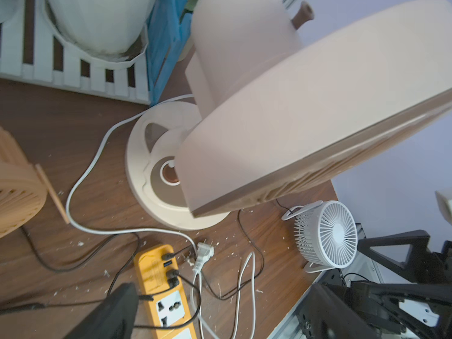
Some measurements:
If each object's y is its pixel distance from the top edge of the image, which is farther from zero, the white fan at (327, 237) or the orange-yellow power strip?
the orange-yellow power strip
Hand placement for shoving the orange-yellow power strip away from the gripper: left or right side of it, from the camera's view?
right
If this picture were rotated 90 degrees counterclockwise, which of the white fan or the orange-yellow power strip would be further left?
the white fan
Gust hitting the white fan on its centre-facing side: would it move left or right in the photo?
right
In the camera image, which one lacks the other on its left side: the white fan or the orange-yellow power strip?
the orange-yellow power strip
